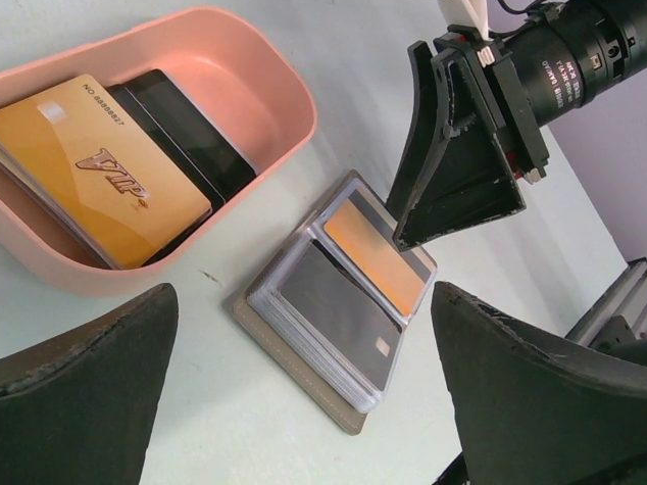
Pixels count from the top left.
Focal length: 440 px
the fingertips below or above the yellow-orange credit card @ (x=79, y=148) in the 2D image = below
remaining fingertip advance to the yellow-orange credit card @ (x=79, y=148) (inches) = 2.8
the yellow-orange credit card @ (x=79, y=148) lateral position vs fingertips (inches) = 3.9 to the left
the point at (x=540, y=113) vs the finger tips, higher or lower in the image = higher
